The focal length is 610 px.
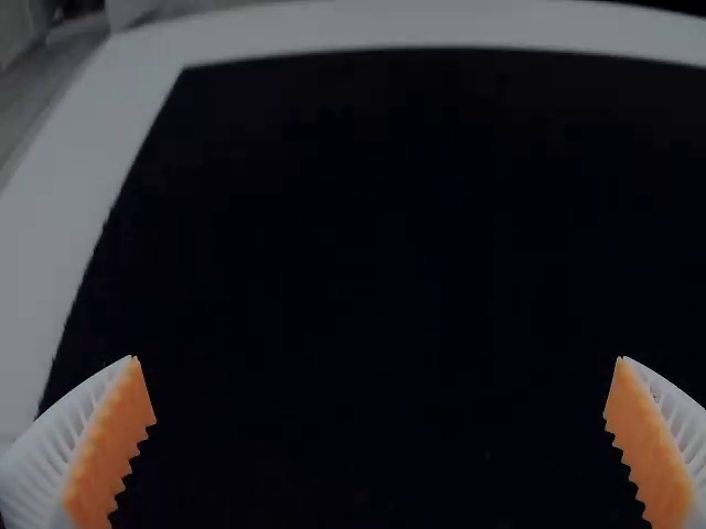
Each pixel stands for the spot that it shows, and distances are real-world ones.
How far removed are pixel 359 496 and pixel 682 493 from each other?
27.4cm

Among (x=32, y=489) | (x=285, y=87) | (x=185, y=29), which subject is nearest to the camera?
(x=32, y=489)

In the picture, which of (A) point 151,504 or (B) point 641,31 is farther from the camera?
(B) point 641,31

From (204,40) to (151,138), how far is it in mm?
294

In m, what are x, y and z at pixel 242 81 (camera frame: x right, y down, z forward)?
(-0.176, -0.239, 0.696)

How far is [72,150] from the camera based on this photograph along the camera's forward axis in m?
0.63

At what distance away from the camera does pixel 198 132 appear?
616mm

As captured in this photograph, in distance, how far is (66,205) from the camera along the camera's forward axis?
55.1 cm

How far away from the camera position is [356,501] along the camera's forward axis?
334mm

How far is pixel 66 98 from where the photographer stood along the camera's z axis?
75.3 centimetres

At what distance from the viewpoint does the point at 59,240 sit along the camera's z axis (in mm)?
510

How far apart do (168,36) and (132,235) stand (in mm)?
526

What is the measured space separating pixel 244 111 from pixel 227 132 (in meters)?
0.04

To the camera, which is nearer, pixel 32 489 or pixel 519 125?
pixel 32 489

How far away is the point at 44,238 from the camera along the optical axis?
514 millimetres

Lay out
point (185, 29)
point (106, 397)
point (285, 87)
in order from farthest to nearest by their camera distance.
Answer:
point (185, 29) → point (285, 87) → point (106, 397)

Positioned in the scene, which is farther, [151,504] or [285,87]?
[285,87]

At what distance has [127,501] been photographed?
0.33 meters

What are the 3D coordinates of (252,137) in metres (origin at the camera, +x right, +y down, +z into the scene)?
(-0.137, -0.142, 0.601)

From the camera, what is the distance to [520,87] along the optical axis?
661 millimetres

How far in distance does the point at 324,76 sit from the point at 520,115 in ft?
0.78

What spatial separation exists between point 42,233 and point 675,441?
23.14 inches

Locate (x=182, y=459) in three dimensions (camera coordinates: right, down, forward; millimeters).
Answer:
(-129, 117, 353)
